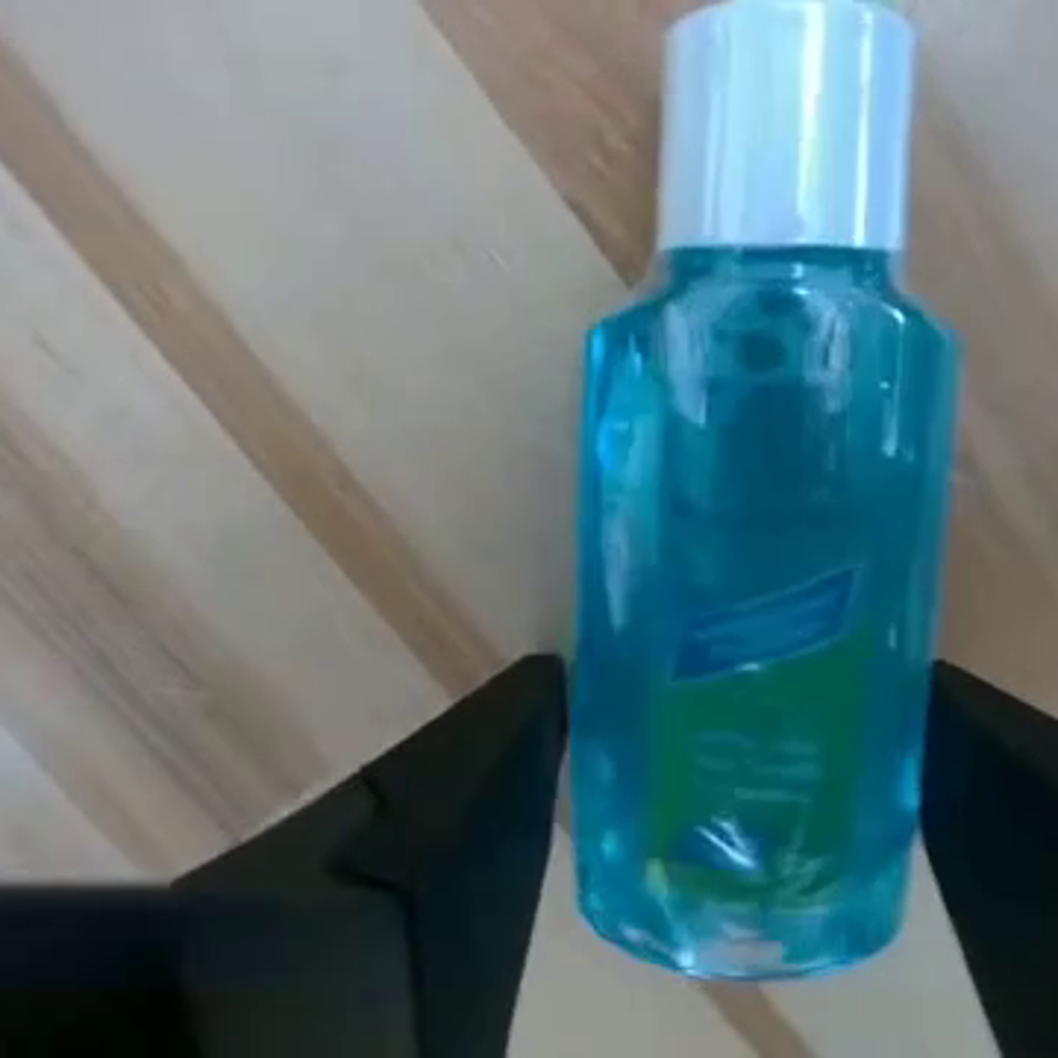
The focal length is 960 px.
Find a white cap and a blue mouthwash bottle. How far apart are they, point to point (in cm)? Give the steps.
White cap: at (789, 69), depth ≈ 8.0 cm
Blue mouthwash bottle: at (768, 407), depth ≈ 8.2 cm
Gap in the image plane ≈ 2.8 cm
Depth gap = 8.2 - 8.0 = 0.2 cm
Distance = sqrt(gap in the image plane^2 + depth gap^2) = sqrt(2.8^2 + 0.2^2) = 2.8 cm
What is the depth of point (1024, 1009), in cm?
7.9
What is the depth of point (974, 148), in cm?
9.3
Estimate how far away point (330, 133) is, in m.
0.090
